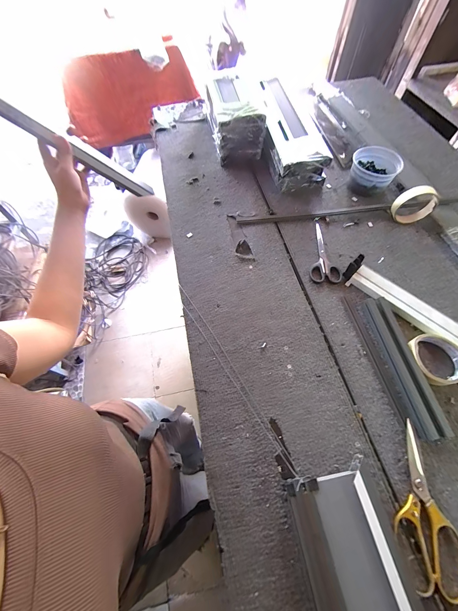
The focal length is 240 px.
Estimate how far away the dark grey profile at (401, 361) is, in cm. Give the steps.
Edge pixels: (365, 300), (436, 440)
Physical span across the line of sight ≈ 27.4 cm
Apparent span = √((436 - 365)² + (440 - 300)²) = 157 px
Depth = focal length × physical span / apparent span = 240 × 27.4 / 157 = 41.9 cm
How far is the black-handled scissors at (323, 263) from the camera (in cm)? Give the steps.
Edge pixels: (315, 223), (341, 281)
Physical span across the line of sight ≈ 14.2 cm
Apparent span = √((341 - 315)² + (281 - 223)²) = 64 px
Depth = focal length × physical span / apparent span = 240 × 14.2 / 64 = 53.2 cm
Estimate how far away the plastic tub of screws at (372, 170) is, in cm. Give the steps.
Edge pixels: (350, 169), (402, 169)
Physical span across the line of sight ≈ 13.4 cm
Apparent span = 402 - 350 = 52 px
Depth = focal length × physical span / apparent span = 240 × 13.4 / 52 = 61.8 cm
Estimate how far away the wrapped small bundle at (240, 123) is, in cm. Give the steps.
Edge pixels: (227, 69), (246, 160)
Physical span across the line of sight ≈ 27.1 cm
Apparent span = √((246 - 227)² + (160 - 69)²) = 93 px
Depth = focal length × physical span / apparent span = 240 × 27.1 / 93 = 69.9 cm
